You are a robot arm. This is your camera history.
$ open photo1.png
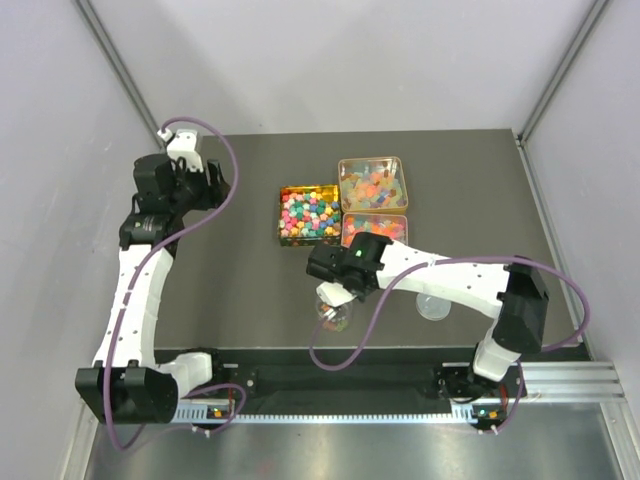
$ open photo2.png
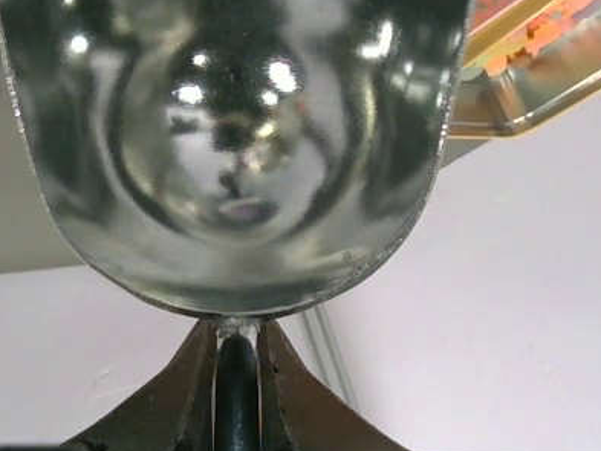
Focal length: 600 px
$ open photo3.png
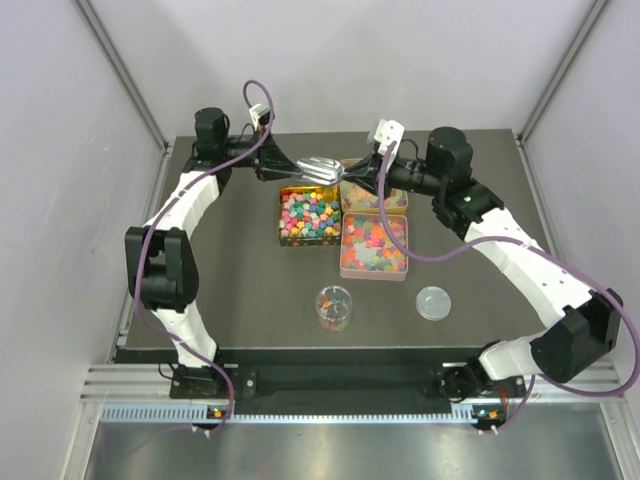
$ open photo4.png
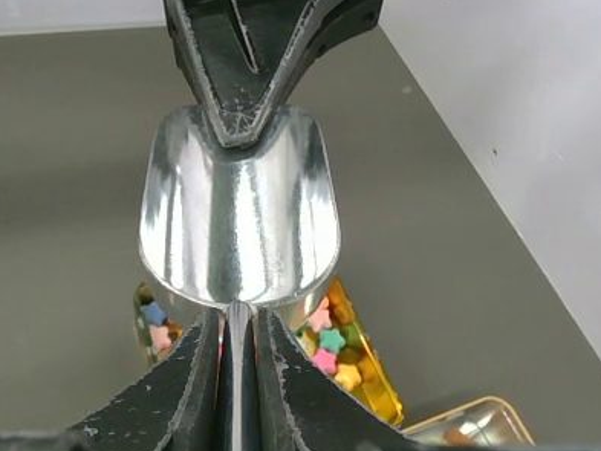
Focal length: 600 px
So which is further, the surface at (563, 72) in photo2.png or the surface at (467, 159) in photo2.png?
The surface at (467, 159) in photo2.png, by depth.
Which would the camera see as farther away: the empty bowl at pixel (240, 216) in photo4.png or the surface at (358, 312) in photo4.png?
The surface at (358, 312) in photo4.png is further.
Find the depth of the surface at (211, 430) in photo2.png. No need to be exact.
The surface at (211, 430) in photo2.png sits about 8 centimetres away.
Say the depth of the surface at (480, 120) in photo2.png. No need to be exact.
Around 48 centimetres.
